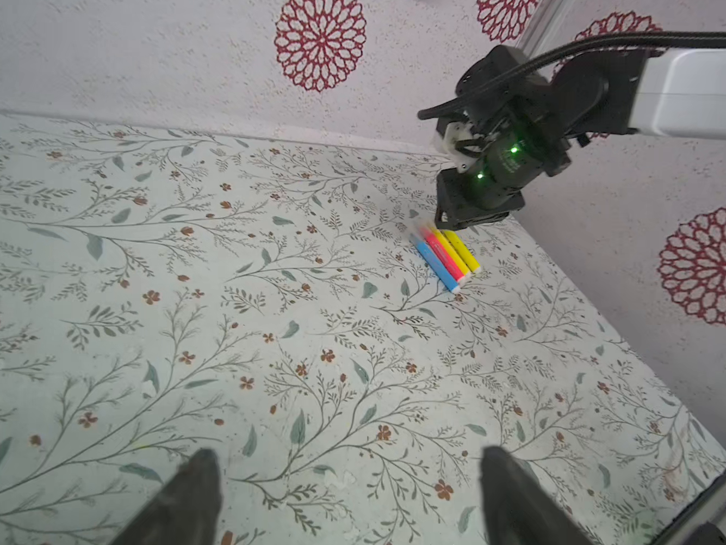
- the depth at pixel (276, 133)? Reply in plain English.
- Its depth is about 71.6 cm.
- the depth at pixel (616, 126)? Reply in plain English.
- Its depth is about 29.7 cm.
- the depth at pixel (166, 164)? Reply in plain English.
- Its depth is about 52.7 cm.
- the depth at pixel (606, 483)? Reply in plain English.
- Its depth is about 44.2 cm.
- the depth at pixel (710, 113)? Reply in plain English.
- Its depth is about 26.3 cm.
- the depth at pixel (273, 257)? Reply in plain English.
- Its depth is about 48.4 cm.
- Camera-to-pixel (295, 62) range? Reply in plain English.
- Its depth is about 63.8 cm.
